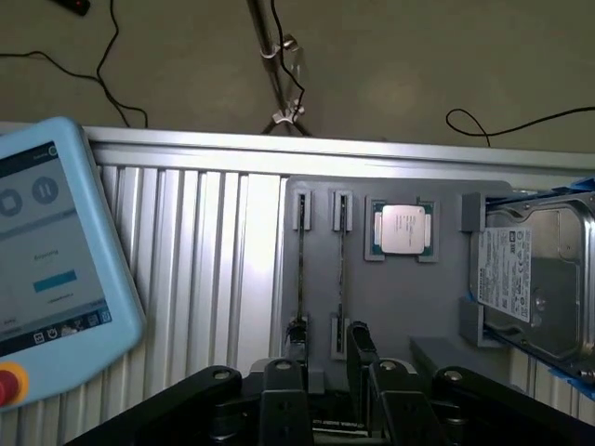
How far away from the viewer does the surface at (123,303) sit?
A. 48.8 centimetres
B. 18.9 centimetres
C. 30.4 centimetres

C. 30.4 centimetres

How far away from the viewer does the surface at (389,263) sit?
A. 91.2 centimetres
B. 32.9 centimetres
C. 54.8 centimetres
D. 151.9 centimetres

B. 32.9 centimetres

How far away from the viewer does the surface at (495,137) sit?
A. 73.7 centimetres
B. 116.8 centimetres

B. 116.8 centimetres

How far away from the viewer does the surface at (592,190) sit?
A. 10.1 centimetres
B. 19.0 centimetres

B. 19.0 centimetres

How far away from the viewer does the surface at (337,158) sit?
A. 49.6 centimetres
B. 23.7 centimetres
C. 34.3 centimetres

C. 34.3 centimetres

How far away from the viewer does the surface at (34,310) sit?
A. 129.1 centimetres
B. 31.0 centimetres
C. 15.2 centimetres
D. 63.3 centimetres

B. 31.0 centimetres

